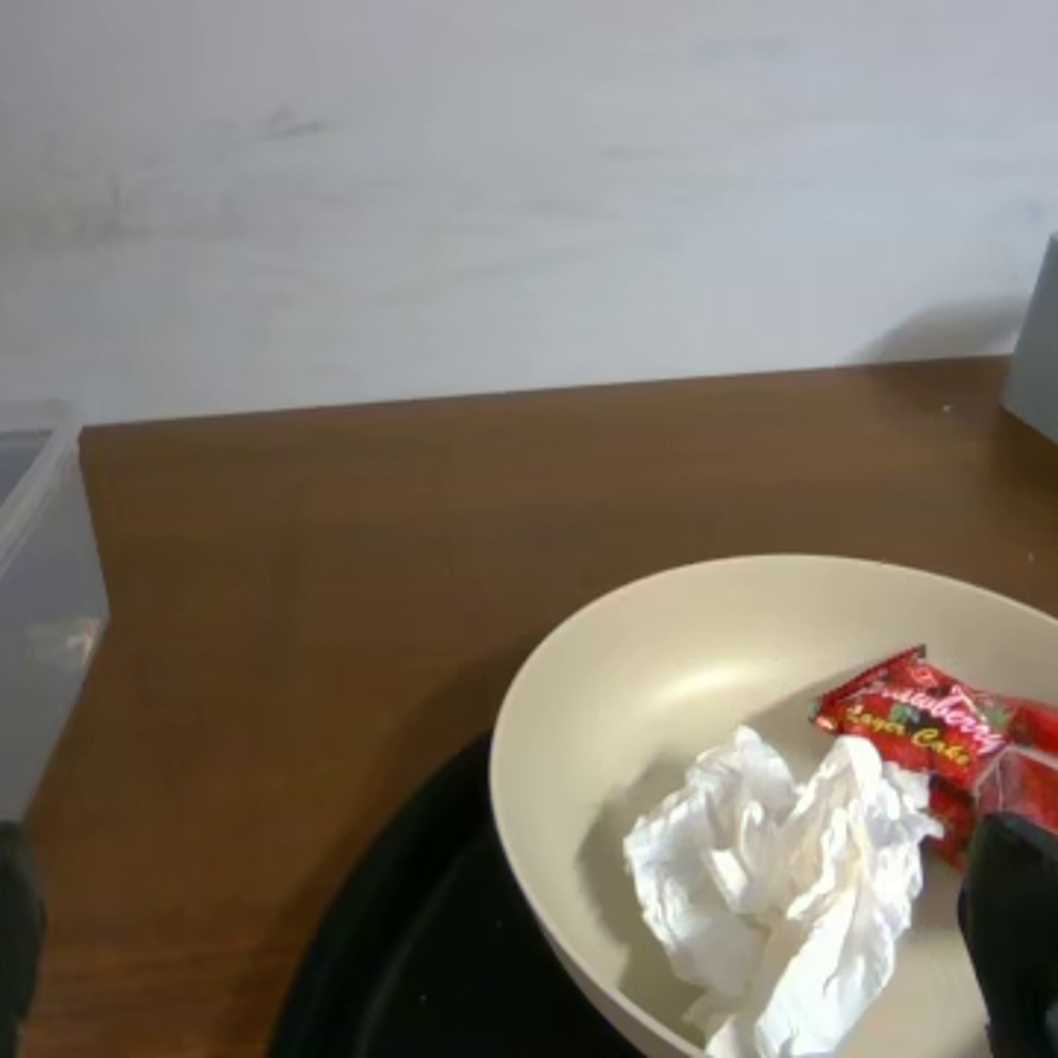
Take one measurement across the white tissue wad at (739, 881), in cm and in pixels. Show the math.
Actual size ≈ 7.6 cm
Opposite edges: (623, 844), (900, 933)
Size in the image = √((900 - 623)² + (933 - 844)²) = 291 px
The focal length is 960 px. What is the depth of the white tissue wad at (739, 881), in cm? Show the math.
Distance from the camera = focal length × actual size / size in the image = 960 × 7.6 / 291 = 25.1 cm
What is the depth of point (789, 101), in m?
0.551
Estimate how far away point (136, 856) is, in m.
0.309
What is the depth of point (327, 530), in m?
0.482
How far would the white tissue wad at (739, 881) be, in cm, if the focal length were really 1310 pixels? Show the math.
Distance from the camera = focal length × actual size / size in the image = 1310 × 7.6 / 291 = 34.2 cm
